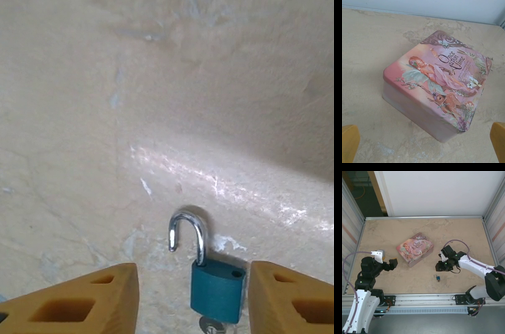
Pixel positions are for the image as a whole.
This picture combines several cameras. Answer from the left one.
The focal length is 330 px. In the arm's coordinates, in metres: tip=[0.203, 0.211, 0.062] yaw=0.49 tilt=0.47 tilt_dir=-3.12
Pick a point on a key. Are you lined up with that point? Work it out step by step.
Key: pixel (217, 330)
Spot straight below the gripper: (247, 207)
Error right in the image ≈ -0.013 m
Error up in the image ≈ -0.069 m
Image right, in the arm's axes = (cos(yaw), sin(yaw)) = (cos(0.49), sin(0.49)) = (0.882, 0.471)
Image up, in the arm's axes = (-sin(yaw), cos(yaw)) = (-0.471, 0.882)
Move = error right × image right + error up × image up = -0.013 × (0.882, 0.471) + (-0.069) × (-0.471, 0.882) = (0.021, -0.067) m
Goal = tip + move = (0.203, 0.211) + (0.021, -0.067) = (0.224, 0.144) m
Distance to move = √(0.021² + (-0.067)²) = 0.070 m
Lined up (within 0.02 m)? 0.070 ≥ 0.02, so no
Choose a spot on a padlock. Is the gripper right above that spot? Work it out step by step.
Padlock: pixel (217, 288)
Spot straight below the gripper: (247, 207)
Error right in the image ≈ -0.009 m
Error up in the image ≈ -0.037 m
Image right, in the arm's axes = (cos(yaw), sin(yaw)) = (cos(0.49), sin(0.49)) = (0.882, 0.471)
Image up, in the arm's axes = (-sin(yaw), cos(yaw)) = (-0.471, 0.882)
Move = error right × image right + error up × image up = -0.009 × (0.882, 0.471) + (-0.037) × (-0.471, 0.882) = (0.009, -0.037) m
Goal = tip + move = (0.203, 0.211) + (0.009, -0.037) = (0.212, 0.174) m
Distance to move = √(0.009² + (-0.037)²) = 0.038 m
Lined up (within 0.02 m)? 0.038 ≥ 0.02, so no
